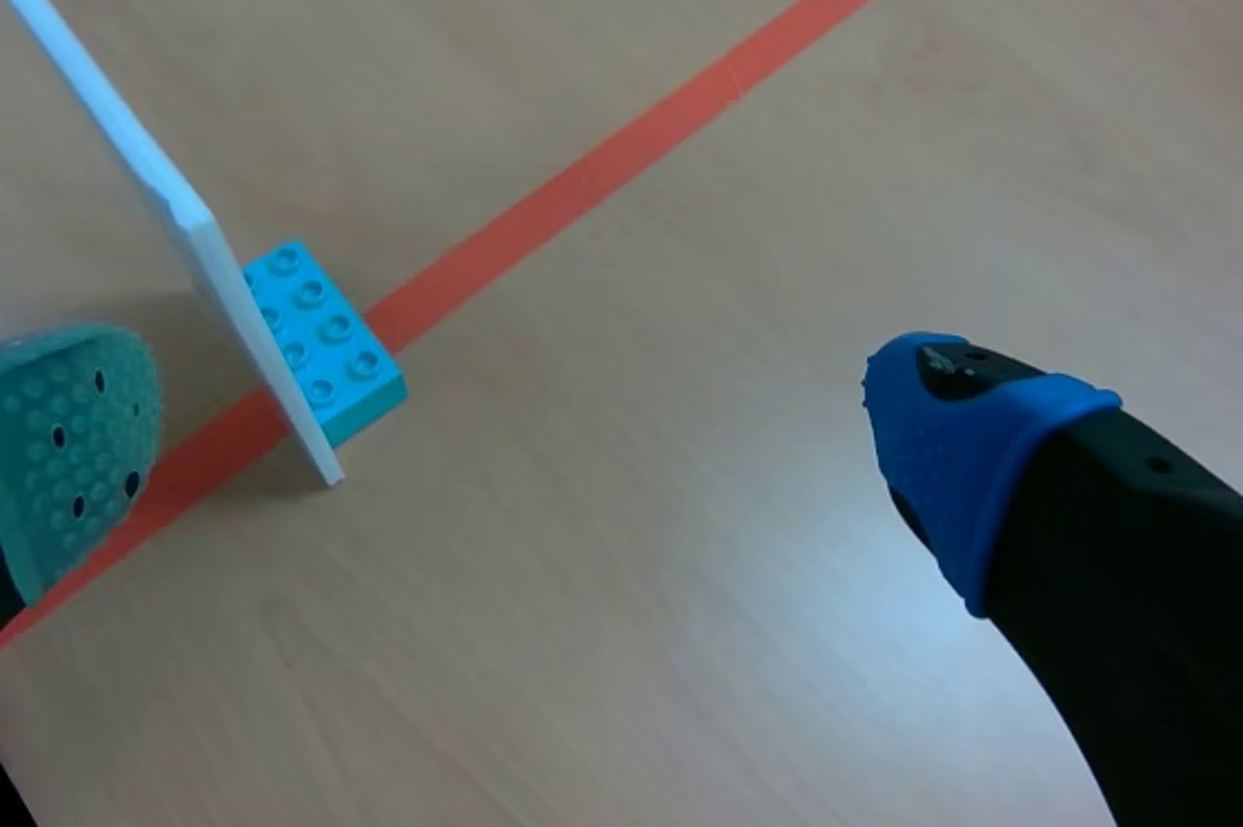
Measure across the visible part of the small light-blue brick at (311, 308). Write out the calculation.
Actual size ≈ 6.7 cm
Edge pixels: (279, 247), (372, 422)
Size in pixels = √((372 − 279)² + (422 − 247)²) = 198 px
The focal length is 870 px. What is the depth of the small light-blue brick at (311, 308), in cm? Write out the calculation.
Depth = focal length × actual size ÷ size in pixels = 870 × 6.7 ÷ 198 = 29.4 cm
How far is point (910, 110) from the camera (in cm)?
35.2
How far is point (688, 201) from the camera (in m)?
0.329
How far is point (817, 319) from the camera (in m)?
0.308
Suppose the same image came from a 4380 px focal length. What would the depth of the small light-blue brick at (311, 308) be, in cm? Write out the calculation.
Depth = focal length × actual size ÷ size in pixels = 4380 × 6.7 ÷ 198 = 148.2 cm
